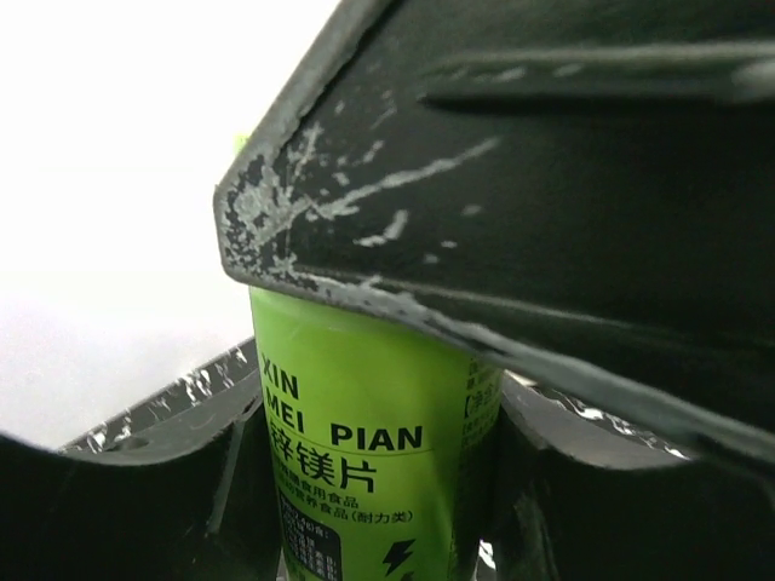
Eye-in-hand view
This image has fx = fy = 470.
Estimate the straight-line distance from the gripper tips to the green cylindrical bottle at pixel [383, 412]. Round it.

Approx. 3 in

